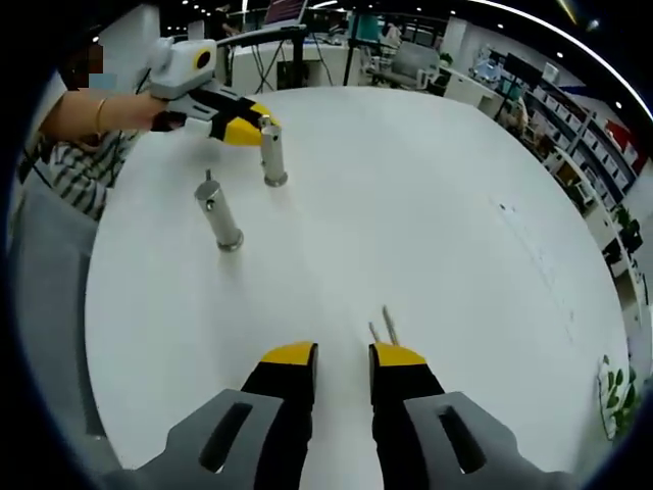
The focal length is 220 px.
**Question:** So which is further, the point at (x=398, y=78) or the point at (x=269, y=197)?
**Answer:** the point at (x=398, y=78)

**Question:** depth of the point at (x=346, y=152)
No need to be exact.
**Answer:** 11 inches

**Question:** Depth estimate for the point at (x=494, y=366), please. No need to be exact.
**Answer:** 5 inches

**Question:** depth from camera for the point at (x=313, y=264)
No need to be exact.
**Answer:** 7 inches

